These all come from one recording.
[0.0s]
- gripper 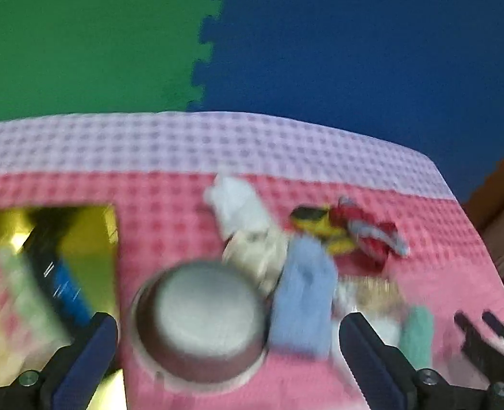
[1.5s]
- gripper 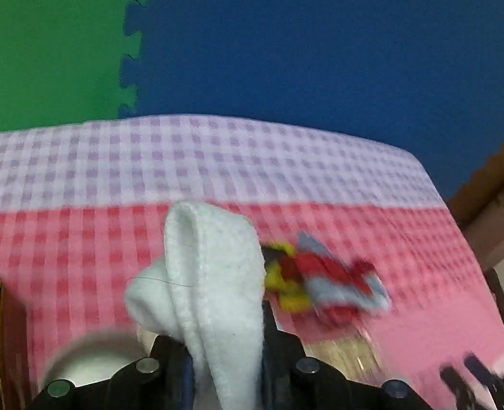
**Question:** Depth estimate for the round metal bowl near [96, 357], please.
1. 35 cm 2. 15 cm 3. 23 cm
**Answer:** 2

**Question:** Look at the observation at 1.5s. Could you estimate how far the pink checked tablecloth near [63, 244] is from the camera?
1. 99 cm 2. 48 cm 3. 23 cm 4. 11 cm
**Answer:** 3

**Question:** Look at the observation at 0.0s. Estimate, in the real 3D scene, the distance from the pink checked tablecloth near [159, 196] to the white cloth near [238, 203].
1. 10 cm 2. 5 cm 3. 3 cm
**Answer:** 1

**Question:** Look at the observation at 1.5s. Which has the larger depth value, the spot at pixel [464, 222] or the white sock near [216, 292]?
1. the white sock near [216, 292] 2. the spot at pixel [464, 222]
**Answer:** 2

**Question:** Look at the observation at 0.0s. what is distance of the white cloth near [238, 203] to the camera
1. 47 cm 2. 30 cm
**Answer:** 2

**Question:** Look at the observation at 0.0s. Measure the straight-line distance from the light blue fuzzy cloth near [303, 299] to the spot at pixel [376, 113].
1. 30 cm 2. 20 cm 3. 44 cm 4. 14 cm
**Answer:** 3

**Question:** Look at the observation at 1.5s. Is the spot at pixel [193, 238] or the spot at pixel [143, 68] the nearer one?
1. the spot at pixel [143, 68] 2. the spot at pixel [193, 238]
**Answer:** 2

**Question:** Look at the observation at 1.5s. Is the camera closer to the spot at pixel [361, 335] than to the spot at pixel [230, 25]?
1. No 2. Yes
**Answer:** 2

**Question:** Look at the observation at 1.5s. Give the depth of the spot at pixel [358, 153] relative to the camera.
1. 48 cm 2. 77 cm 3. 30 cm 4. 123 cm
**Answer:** 1

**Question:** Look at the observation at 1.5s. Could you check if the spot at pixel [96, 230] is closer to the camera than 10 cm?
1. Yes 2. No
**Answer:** 2

